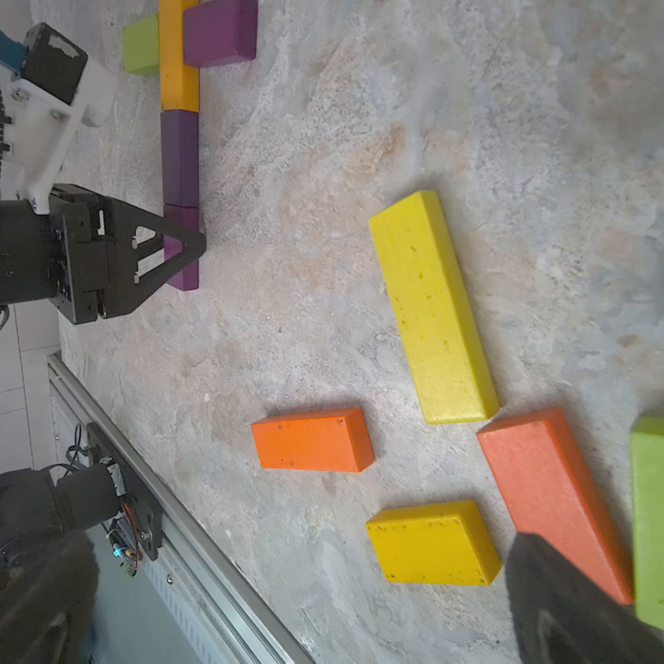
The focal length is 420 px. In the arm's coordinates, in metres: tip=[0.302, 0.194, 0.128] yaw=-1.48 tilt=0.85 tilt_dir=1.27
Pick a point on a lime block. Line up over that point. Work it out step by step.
Lime block: at (141, 44)
Going straight down, the gripper lands at: (500, 411)
Offset right in the image ≈ -0.275 m
Offset up in the image ≈ 0.194 m
Image right, in the arm's axes = (cos(yaw), sin(yaw)) = (cos(-1.48), sin(-1.48)) = (0.091, -0.996)
Image up, in the arm's axes = (-sin(yaw), cos(yaw)) = (0.996, 0.091)
Move = offset right * image right + offset up * image up = -0.275 * (0.091, -0.996) + 0.194 * (0.996, 0.091) = (0.168, 0.292) m
Target = tip + move = (0.302, 0.194) + (0.168, 0.292) = (0.470, 0.486) m
Length of the move = sqrt(0.168^2 + 0.292^2) = 0.337 m
Lined up before the move (within 0.02 m)? 0.337 >= 0.02, so no
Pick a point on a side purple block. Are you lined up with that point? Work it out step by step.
Side purple block: at (223, 31)
Going straight down, the gripper lands at: (500, 411)
Offset right in the image ≈ -0.169 m
Offset up in the image ≈ 0.174 m
Image right, in the arm's axes = (cos(yaw), sin(yaw)) = (cos(-1.48), sin(-1.48)) = (0.091, -0.996)
Image up, in the arm's axes = (-sin(yaw), cos(yaw)) = (0.996, 0.091)
Move = offset right * image right + offset up * image up = -0.169 * (0.091, -0.996) + 0.174 * (0.996, 0.091) = (0.158, 0.184) m
Target = tip + move = (0.302, 0.194) + (0.158, 0.184) = (0.460, 0.378) m
Length of the move = sqrt(0.158^2 + 0.184^2) = 0.243 m
Lined up (within 0.02 m)? 0.243 >= 0.02, so no
